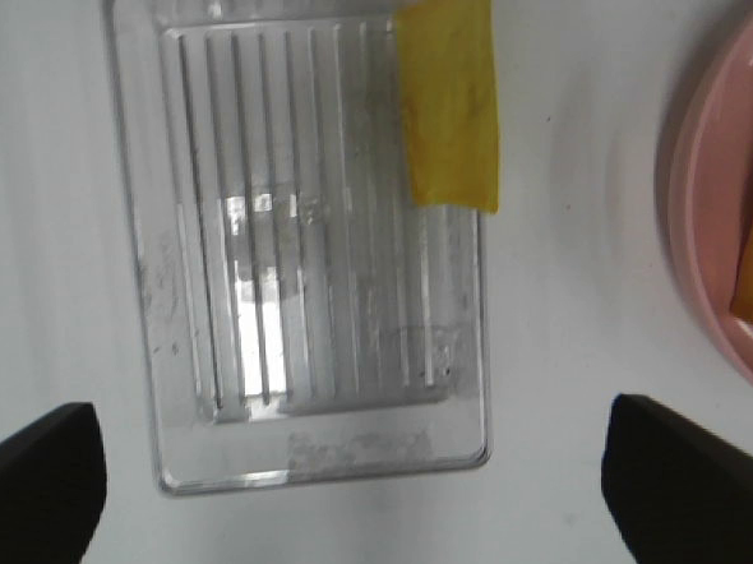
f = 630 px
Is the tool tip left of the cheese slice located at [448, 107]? Yes.
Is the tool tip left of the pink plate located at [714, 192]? Yes.
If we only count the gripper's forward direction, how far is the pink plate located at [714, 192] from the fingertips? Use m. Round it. About 0.17 m.
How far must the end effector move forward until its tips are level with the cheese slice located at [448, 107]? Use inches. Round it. Something like 6 in.
